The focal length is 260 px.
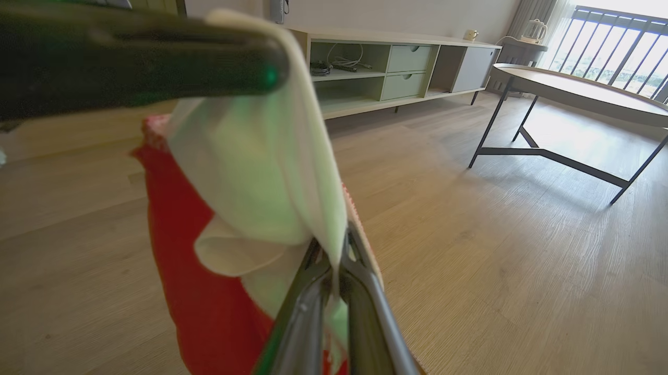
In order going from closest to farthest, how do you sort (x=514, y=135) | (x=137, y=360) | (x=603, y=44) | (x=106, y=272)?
1. (x=137, y=360)
2. (x=106, y=272)
3. (x=514, y=135)
4. (x=603, y=44)

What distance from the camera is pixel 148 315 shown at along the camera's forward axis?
1.886 ft

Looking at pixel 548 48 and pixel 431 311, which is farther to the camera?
pixel 548 48

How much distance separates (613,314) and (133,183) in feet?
5.363

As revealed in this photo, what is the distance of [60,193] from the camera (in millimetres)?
876

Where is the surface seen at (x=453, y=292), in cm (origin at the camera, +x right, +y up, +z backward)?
(33.7, -29.8, -71.5)

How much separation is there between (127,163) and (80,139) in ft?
1.190

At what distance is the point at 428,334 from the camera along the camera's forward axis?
0.611 m

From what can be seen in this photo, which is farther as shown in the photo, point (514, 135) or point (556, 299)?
point (514, 135)

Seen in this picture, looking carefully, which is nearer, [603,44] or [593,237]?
[593,237]

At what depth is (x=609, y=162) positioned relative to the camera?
1.616m

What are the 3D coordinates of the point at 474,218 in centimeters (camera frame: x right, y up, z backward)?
(55.1, -12.6, -100.0)

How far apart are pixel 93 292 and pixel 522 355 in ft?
3.400

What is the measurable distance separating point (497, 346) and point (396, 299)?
9.94 inches

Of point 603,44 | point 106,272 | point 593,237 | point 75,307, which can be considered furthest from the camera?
point 603,44

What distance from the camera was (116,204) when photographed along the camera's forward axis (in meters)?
0.865

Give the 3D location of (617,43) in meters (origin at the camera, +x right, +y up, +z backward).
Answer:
(2.792, 1.400, -2.356)

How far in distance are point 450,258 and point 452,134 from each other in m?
1.156

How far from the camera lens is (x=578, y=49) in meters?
2.587

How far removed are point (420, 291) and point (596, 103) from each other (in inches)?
37.45

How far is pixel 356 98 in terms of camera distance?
59.92 inches

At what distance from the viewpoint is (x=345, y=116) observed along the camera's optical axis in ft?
5.839

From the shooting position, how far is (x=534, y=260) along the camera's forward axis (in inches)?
33.19
